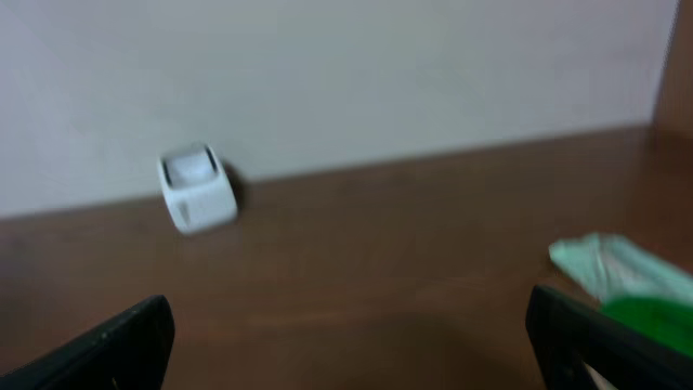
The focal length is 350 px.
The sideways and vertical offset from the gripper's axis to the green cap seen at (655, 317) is 172 mm right and 71 mm down.
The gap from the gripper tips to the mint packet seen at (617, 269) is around 305 mm.
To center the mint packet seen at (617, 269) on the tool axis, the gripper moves 230 mm right and 108 mm down.
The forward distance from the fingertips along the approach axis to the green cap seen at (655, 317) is 76 mm.
